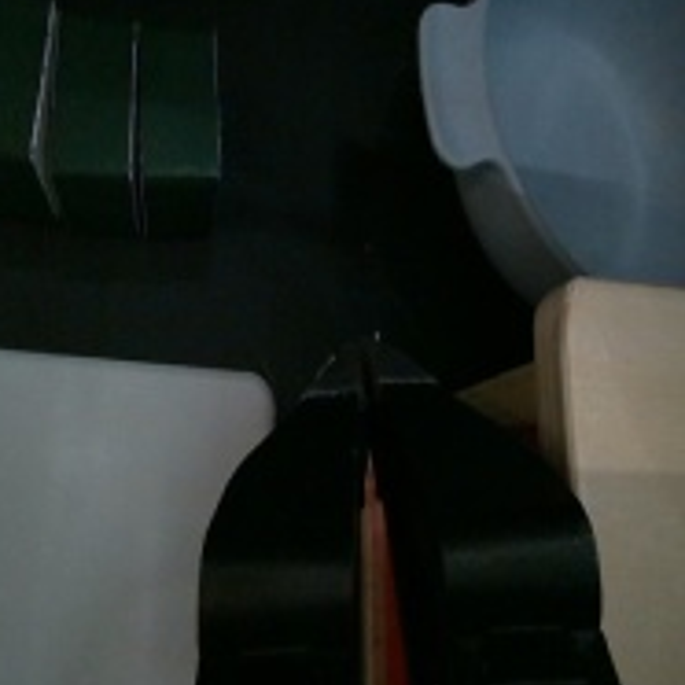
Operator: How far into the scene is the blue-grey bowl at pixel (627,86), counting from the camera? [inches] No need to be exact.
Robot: Maybe 10in.
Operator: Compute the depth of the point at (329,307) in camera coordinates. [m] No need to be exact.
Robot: Its depth is about 0.20m.
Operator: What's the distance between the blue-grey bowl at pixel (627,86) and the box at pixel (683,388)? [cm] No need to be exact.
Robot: Straight line: 17cm.
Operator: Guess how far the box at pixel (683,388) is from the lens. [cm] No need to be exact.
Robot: Roughly 12cm from the viewpoint.
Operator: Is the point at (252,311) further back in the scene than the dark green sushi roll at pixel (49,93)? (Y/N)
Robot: Y
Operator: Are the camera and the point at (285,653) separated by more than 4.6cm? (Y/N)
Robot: Y
